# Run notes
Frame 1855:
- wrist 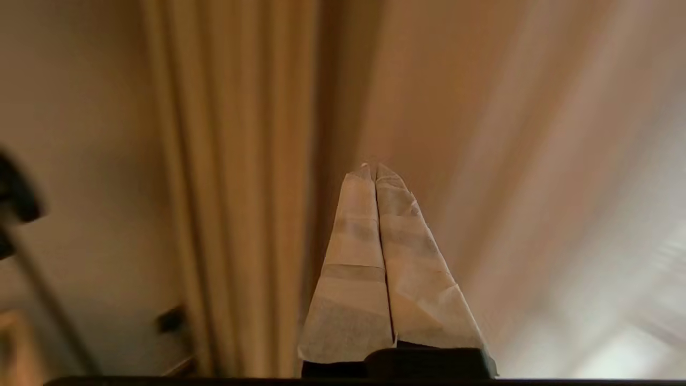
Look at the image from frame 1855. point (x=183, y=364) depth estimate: 129.2 centimetres
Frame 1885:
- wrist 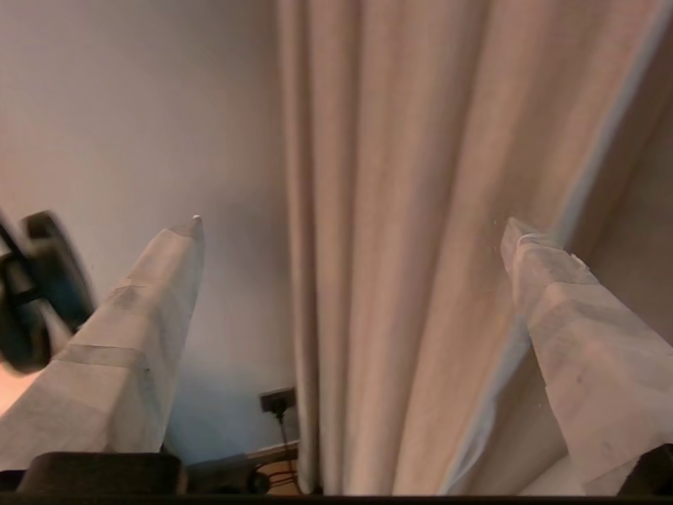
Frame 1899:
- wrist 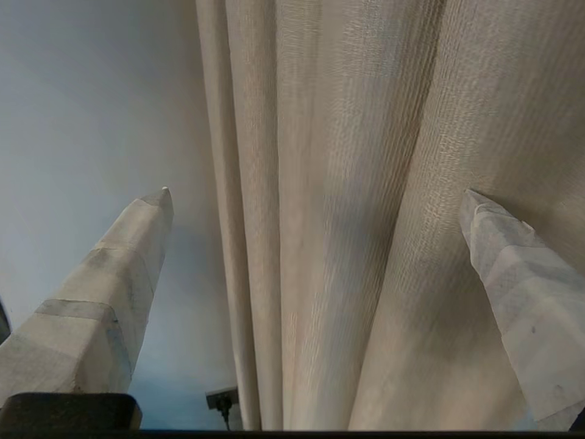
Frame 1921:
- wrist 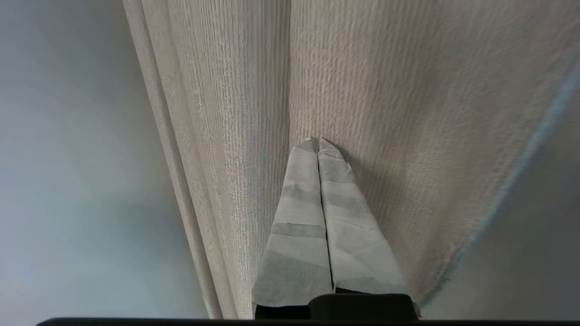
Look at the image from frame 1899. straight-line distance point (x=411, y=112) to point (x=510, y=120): 3.4 centimetres
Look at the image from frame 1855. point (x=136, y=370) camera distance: 114.4 centimetres
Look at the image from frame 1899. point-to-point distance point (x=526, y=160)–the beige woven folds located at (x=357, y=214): 7.0 centimetres
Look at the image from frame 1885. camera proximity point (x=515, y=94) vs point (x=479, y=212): point (x=515, y=94)
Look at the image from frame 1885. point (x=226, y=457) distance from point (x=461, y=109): 126.4 centimetres
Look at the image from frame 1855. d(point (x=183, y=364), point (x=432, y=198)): 123.4 centimetres
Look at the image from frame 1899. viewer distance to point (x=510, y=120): 12.6 centimetres
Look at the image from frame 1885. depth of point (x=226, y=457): 126.4 centimetres
